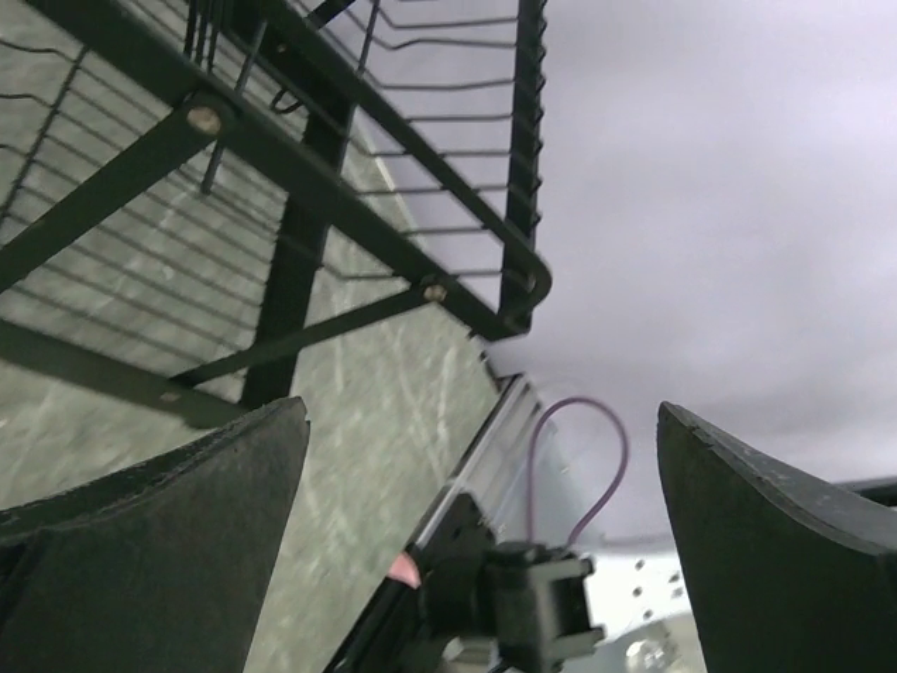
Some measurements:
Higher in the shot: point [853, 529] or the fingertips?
the fingertips

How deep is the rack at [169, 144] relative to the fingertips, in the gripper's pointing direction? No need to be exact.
69 millimetres

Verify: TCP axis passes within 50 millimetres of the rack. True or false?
false

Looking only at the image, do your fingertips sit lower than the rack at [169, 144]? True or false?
true

